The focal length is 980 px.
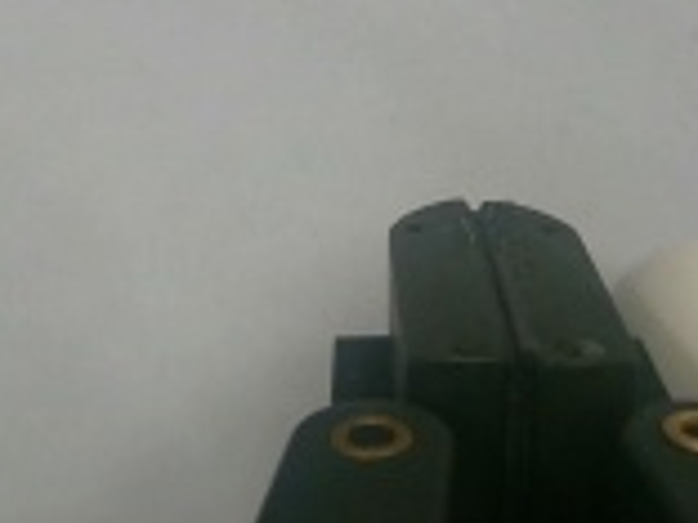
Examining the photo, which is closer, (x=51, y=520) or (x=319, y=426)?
(x=319, y=426)

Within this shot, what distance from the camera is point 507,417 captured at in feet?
0.25

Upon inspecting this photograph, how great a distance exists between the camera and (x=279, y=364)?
112mm

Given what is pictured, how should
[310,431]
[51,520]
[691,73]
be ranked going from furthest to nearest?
[691,73]
[51,520]
[310,431]

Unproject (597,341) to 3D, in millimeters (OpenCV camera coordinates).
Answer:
(20, 7, 77)

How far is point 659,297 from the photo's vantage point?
11.2 centimetres

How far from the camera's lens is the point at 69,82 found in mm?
131

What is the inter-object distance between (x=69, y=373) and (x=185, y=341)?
0.044ft

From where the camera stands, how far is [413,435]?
0.07 m

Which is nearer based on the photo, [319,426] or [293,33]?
[319,426]

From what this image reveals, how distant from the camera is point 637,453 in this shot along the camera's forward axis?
0.225ft

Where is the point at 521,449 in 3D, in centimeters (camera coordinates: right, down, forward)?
(1.4, 1.5, 7.6)

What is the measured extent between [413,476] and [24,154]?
0.08 metres

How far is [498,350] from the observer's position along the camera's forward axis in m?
0.08

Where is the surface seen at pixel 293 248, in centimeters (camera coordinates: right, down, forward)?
(-0.7, -0.1, 11.9)

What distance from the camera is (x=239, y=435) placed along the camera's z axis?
0.11m

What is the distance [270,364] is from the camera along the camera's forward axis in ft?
0.37

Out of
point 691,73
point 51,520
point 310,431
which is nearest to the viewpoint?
point 310,431

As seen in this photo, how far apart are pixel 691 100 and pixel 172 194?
0.223ft

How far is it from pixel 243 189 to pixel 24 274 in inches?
1.10

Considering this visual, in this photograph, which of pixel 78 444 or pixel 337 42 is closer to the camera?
pixel 78 444

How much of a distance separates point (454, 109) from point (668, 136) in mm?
28

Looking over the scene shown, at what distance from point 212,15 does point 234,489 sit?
0.215 feet
